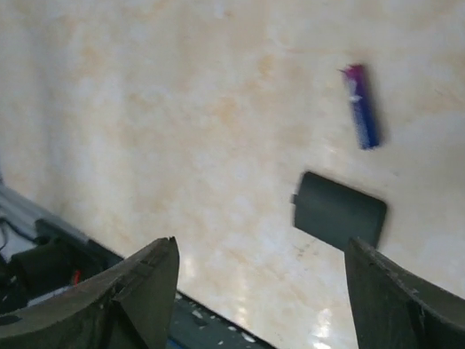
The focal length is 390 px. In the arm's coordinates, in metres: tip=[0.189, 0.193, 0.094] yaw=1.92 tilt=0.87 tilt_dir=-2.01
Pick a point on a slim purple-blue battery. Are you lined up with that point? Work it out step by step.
Slim purple-blue battery: at (356, 80)
Going straight down, the gripper lands at: (363, 192)
Offset right in the image ≈ -0.006 m
Offset up in the image ≈ 0.061 m
Image right, in the arm's axes = (cos(yaw), sin(yaw)) = (cos(1.92), sin(1.92)) = (-0.342, 0.940)
Image up, in the arm's axes = (-sin(yaw), cos(yaw)) = (-0.940, -0.342)
Move = offset right × image right + offset up × image up = -0.006 × (-0.342, 0.940) + 0.061 × (-0.940, -0.342) = (-0.055, -0.027) m
Target = tip + move = (0.189, 0.193) + (-0.055, -0.027) = (0.134, 0.166) m
Distance to move = √((-0.055)² + (-0.027)²) = 0.061 m
Lined up (within 0.02 m)? 0.061 ≥ 0.02, so no
